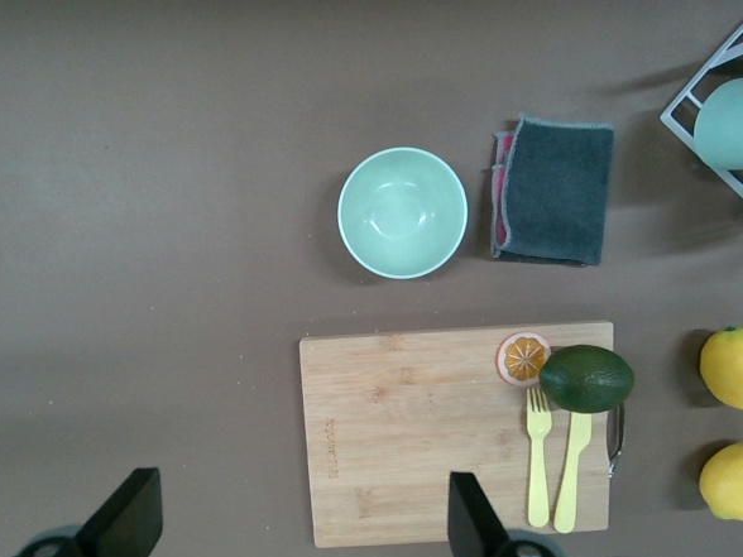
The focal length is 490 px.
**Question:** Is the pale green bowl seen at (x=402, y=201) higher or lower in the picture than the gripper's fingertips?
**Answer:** higher

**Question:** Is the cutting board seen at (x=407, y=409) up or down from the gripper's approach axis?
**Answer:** down

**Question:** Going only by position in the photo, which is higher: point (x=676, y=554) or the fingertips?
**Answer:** the fingertips

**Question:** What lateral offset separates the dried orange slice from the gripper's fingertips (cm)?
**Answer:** right by 20.1

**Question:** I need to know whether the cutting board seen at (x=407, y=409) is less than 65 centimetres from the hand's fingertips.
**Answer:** yes

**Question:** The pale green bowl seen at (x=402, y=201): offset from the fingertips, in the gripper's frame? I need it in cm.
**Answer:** right by 7.5; up by 12.5; forward by 34.1

